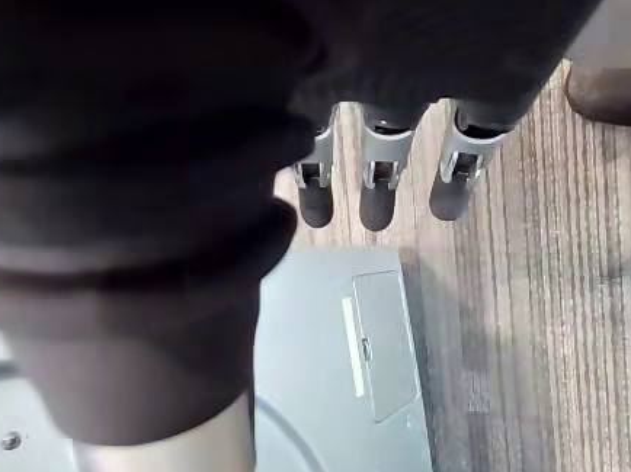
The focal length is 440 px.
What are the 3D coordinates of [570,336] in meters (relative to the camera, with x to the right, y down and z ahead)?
(0.250, 0.099, 0.407)

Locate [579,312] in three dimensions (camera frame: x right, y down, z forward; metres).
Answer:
(0.256, 0.075, 0.401)

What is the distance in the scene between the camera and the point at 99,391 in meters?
0.066

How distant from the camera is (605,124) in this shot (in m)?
0.378

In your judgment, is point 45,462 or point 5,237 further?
point 45,462

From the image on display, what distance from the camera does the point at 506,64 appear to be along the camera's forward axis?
0.072 meters

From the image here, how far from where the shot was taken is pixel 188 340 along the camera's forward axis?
0.218ft

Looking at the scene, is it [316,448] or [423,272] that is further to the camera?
[423,272]

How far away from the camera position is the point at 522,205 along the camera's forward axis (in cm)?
42.4

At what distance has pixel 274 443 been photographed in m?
0.313

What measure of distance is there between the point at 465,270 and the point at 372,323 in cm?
12.4

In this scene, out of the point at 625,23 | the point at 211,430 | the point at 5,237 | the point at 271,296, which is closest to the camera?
the point at 5,237

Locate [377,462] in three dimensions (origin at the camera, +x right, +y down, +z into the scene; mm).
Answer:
(57, 210, 399)

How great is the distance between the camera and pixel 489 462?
0.467m

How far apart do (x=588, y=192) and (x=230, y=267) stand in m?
0.424

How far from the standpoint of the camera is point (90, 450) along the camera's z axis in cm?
7.0

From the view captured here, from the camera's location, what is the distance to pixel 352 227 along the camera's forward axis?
0.550 metres

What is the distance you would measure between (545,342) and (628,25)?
329mm

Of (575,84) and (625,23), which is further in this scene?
(575,84)

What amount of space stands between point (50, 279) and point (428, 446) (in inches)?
19.84

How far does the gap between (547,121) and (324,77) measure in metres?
0.413

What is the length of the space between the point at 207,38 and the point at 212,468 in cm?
6.9

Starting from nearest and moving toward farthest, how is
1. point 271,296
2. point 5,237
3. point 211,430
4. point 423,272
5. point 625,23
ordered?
1. point 5,237
2. point 211,430
3. point 625,23
4. point 271,296
5. point 423,272
